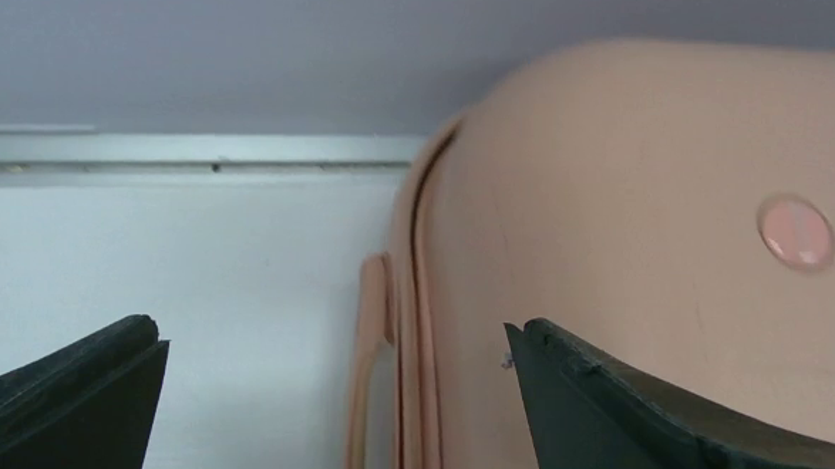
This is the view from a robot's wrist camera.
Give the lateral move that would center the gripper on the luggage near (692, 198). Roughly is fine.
0.12 m to the right
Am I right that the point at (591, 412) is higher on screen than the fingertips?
no
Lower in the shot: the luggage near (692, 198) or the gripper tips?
the gripper tips
